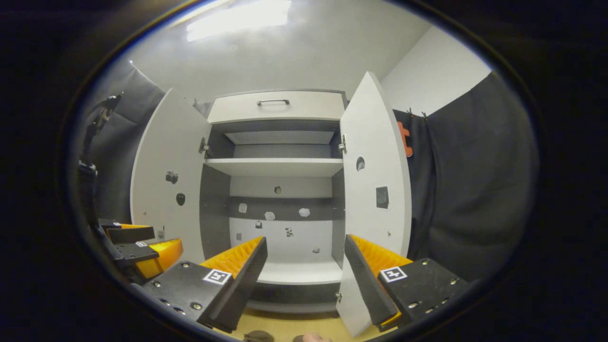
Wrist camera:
- pixel of the cabinet: (280, 166)
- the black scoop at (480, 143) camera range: No black scoop in view.
